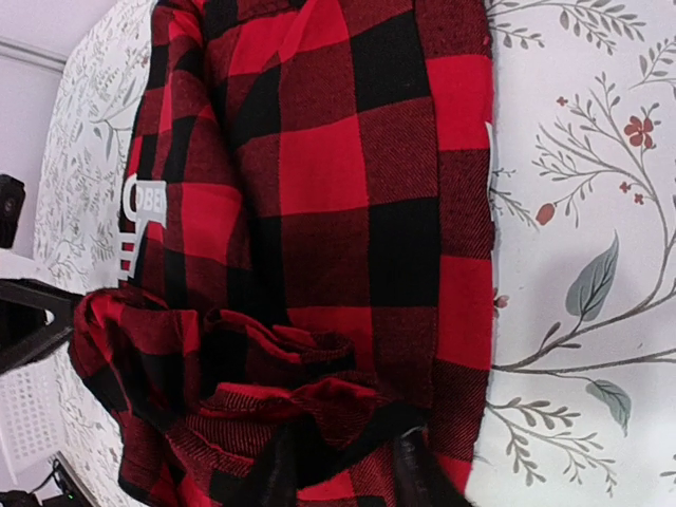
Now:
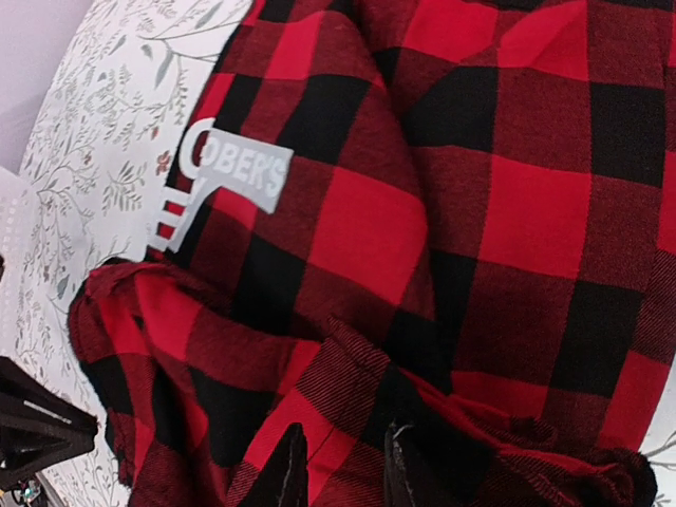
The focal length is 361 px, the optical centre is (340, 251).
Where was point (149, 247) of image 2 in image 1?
[119, 280]
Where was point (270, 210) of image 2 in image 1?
[165, 227]
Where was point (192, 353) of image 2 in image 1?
[128, 340]
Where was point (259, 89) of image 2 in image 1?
[157, 142]
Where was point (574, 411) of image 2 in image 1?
[403, 326]
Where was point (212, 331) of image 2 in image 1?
[136, 317]
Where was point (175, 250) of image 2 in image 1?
[133, 276]
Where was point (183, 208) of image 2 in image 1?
[133, 245]
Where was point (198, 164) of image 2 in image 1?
[135, 209]
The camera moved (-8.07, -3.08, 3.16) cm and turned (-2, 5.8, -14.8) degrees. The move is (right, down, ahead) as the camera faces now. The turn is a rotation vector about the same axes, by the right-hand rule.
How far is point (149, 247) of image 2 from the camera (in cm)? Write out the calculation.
Same point in image 1: (119, 280)
Lens distortion: too large to triangulate
Estimated depth ≈ 19.3 cm
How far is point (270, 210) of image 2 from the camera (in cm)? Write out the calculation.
Same point in image 1: (165, 227)
Lens distortion: too large to triangulate
Estimated depth ≈ 14.3 cm
